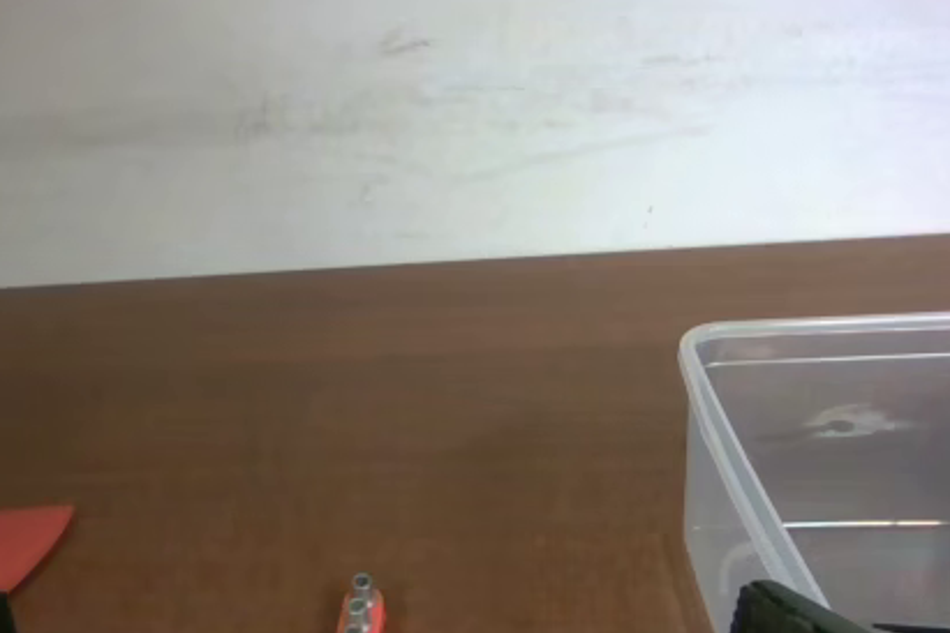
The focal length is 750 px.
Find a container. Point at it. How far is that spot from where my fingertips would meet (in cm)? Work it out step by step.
Where the fingertips would meet: pixel (371, 626), depth: about 9.5 cm
Container: pixel (902, 463), depth: about 31.8 cm
Forward = object depth - fingertip depth = 31.8 - 9.5 = 22.3 cm
Right of the fingertips: about 22.5 cm
Down from the fingertips: about 1.0 cm
Total distance = sqrt(forward^2 + right^2 + down^2) = sqrt(22.3^2 + 22.5^2 + 1.0^2) = 31.7 cm
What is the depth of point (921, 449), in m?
0.313
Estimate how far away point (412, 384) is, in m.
0.469
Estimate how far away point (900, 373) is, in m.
0.294
